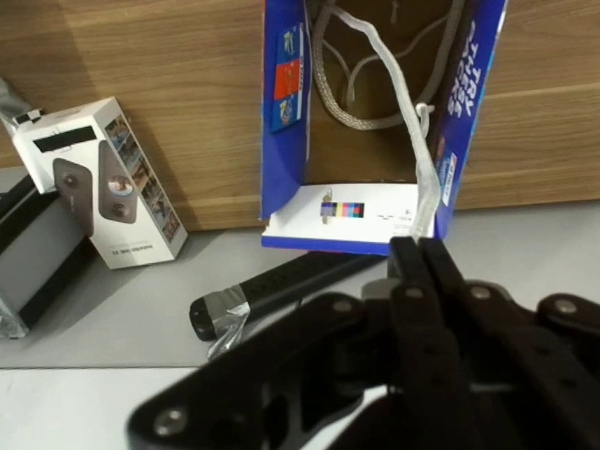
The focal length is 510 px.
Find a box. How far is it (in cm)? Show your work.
Position in the image: (78, 148)
Edge pixels: (68, 202), (147, 160)
Size in the image = sqrt((147 - 68)^2 + (202 - 160)^2) = 89 px
Real size ≈ 12.1 cm
Depth = focal length * real size / size in the image = 510 * 12.1 / 89 = 69.3 cm
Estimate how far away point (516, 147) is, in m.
0.63
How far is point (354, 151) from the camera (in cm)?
66.0
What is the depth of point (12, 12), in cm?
62.0
